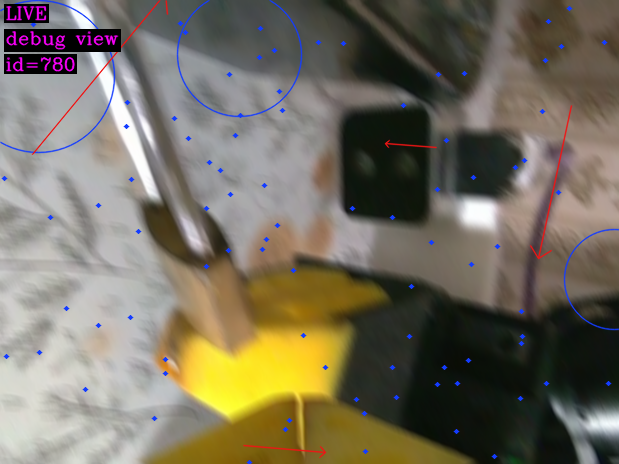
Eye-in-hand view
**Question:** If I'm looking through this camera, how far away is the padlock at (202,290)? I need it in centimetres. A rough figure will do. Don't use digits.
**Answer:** Ten centimetres

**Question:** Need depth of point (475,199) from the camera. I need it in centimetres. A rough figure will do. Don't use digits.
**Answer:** Seventeen centimetres

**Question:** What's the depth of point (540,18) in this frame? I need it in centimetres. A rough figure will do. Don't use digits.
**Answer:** Fifty-three centimetres

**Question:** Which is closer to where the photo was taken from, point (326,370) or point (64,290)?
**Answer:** Point (326,370)

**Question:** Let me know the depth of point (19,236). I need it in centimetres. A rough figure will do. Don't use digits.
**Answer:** Thirteen centimetres

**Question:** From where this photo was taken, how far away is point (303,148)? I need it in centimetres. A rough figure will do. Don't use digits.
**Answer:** Twenty-four centimetres

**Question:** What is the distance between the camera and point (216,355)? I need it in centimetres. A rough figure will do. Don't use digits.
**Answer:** Eleven centimetres

